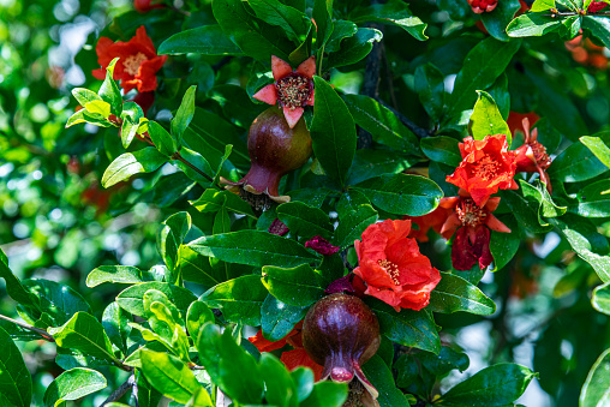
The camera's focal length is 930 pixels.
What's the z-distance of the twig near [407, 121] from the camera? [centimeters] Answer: 46 centimeters.
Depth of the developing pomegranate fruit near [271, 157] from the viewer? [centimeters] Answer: 41 centimeters.
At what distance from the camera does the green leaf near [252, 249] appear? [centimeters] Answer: 37 centimeters.
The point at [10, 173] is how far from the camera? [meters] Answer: 0.60 meters.
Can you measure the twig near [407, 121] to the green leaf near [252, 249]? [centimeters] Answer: 13 centimeters.
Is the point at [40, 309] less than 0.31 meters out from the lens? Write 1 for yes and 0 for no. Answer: 0
